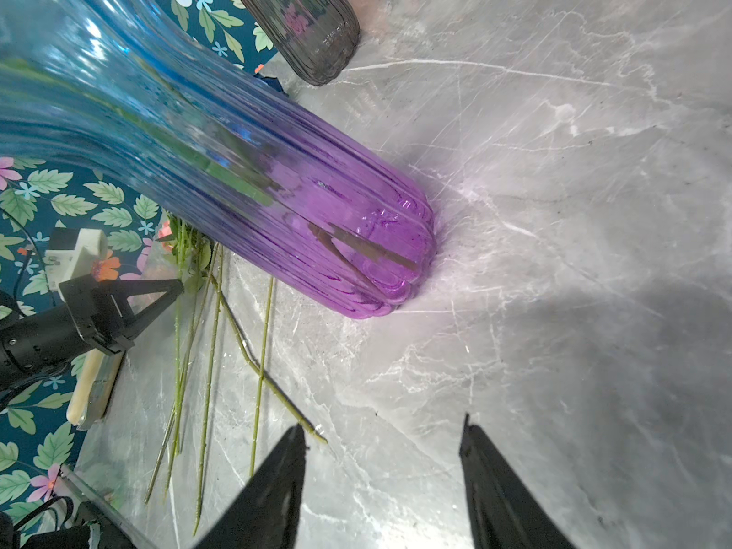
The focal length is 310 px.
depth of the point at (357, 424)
About 22.1 cm.

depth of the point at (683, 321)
About 12.8 cm.

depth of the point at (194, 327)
About 44.4 cm.

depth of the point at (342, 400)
About 23.6 cm.

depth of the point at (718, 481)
About 11.0 cm.

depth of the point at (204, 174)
About 13.3 cm.

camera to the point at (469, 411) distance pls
About 17.5 cm.

